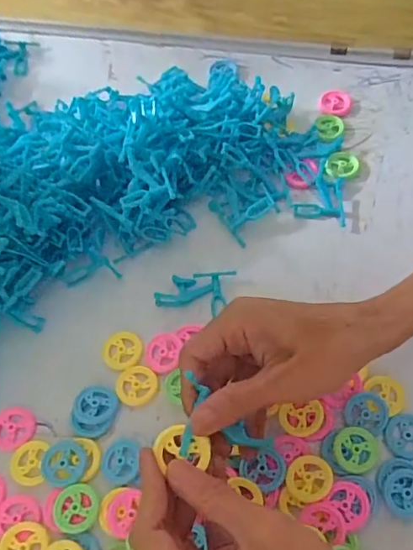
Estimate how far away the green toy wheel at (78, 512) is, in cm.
31.7
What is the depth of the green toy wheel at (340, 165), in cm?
43.5
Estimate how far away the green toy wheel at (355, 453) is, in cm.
32.8
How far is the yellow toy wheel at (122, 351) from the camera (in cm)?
36.9
